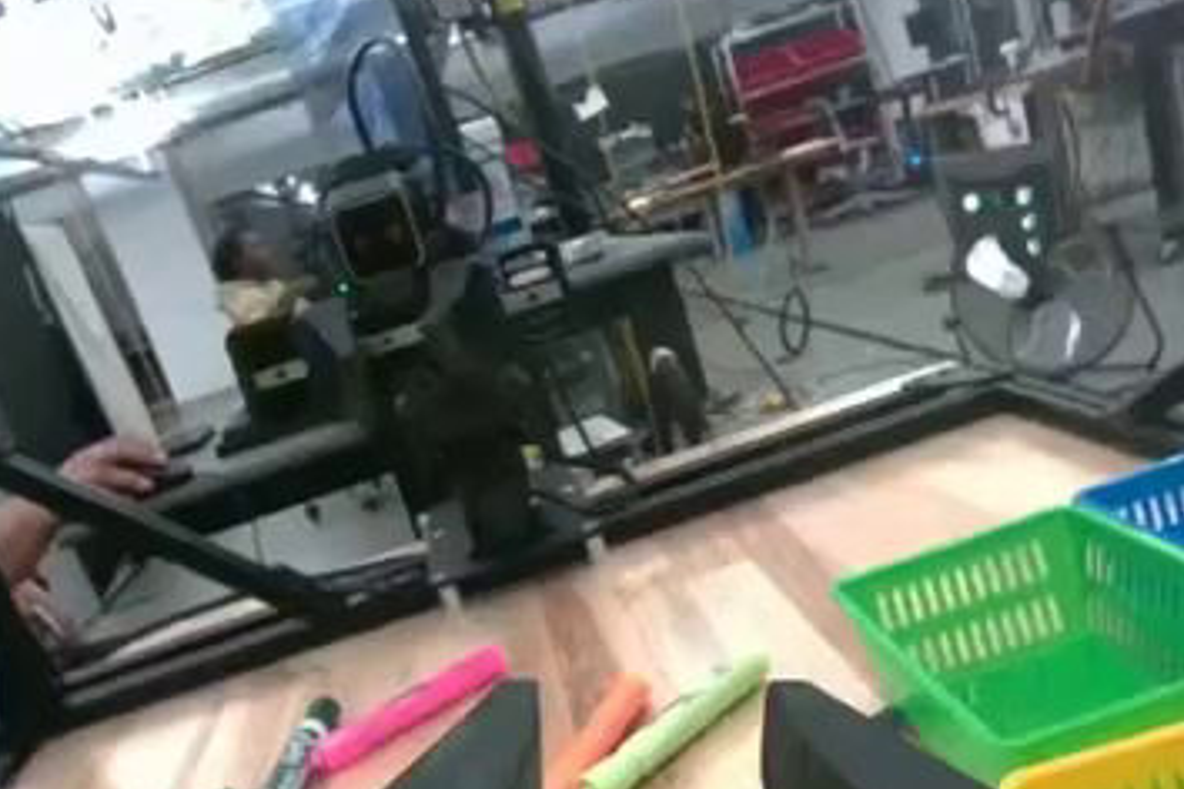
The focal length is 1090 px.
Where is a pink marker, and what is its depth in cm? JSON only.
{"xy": [369, 723], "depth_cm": 58.8}
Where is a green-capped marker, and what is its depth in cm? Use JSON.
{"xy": [660, 740], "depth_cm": 47.5}
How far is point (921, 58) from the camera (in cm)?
394.6
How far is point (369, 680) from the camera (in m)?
0.680
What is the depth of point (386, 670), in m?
0.682
